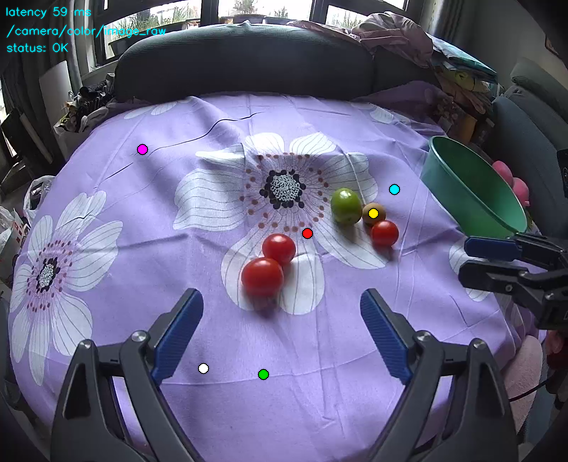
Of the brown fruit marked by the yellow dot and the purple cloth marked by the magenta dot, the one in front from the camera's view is the brown fruit.
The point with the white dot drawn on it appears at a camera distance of 11.3 centimeters.
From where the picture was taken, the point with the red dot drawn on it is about 20.7 centimeters away.
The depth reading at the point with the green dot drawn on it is 11.8 centimeters.
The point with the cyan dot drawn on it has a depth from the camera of 23.8 centimeters.
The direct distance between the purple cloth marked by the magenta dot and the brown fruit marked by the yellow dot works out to 32.9 centimeters.
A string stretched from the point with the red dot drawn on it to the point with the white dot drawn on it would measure 14.7 centimeters.
